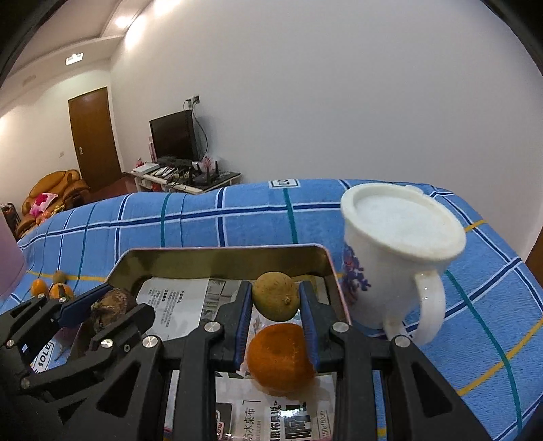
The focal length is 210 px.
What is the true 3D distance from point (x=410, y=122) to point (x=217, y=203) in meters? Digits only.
0.979
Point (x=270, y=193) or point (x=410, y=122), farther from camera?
point (x=410, y=122)
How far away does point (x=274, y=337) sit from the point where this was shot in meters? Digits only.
0.119
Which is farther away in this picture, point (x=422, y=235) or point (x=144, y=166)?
point (x=144, y=166)
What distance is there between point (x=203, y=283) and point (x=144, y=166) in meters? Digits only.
2.349
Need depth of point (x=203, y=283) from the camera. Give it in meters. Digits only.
0.201
